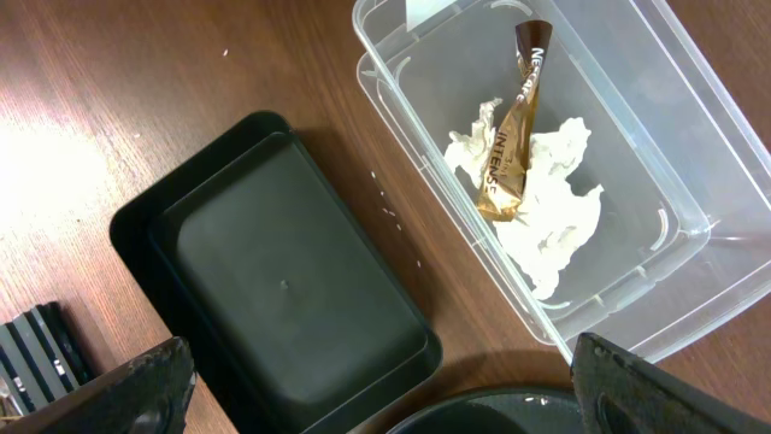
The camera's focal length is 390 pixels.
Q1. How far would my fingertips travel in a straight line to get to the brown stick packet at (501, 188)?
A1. 263 mm.

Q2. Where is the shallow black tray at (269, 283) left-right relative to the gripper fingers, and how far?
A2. Left by 111 mm.

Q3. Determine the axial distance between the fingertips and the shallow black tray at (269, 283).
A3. 234 mm.

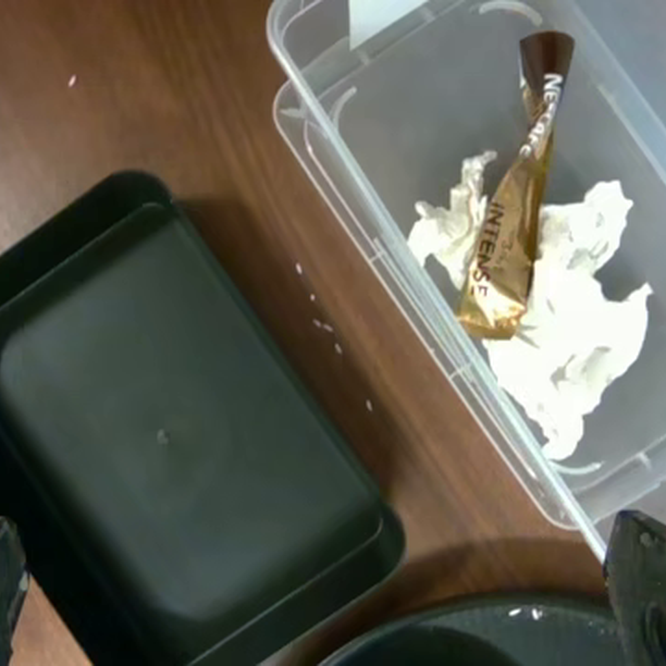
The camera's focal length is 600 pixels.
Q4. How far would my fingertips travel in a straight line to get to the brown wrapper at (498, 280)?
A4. 265 mm.

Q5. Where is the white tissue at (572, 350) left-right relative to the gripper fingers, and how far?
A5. Right by 143 mm.

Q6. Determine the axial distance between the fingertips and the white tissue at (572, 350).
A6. 231 mm.

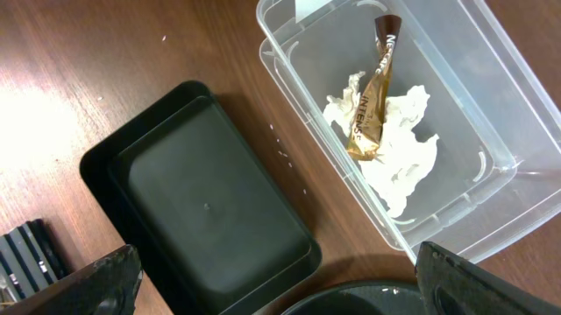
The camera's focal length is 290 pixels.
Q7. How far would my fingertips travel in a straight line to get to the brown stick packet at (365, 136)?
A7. 264 mm.

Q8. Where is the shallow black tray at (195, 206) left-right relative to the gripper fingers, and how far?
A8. Left by 111 mm.

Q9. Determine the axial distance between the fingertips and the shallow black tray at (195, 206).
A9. 234 mm.

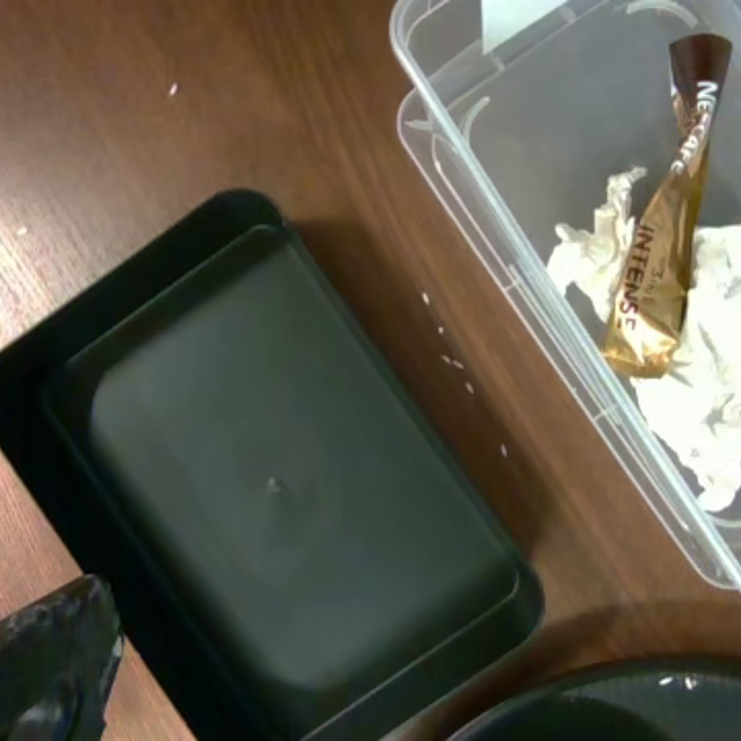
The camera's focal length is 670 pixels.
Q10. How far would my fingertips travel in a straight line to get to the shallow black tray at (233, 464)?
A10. 300 mm.

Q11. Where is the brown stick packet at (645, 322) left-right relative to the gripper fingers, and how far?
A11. Right by 98 mm.

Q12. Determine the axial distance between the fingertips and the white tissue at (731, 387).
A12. 231 mm.

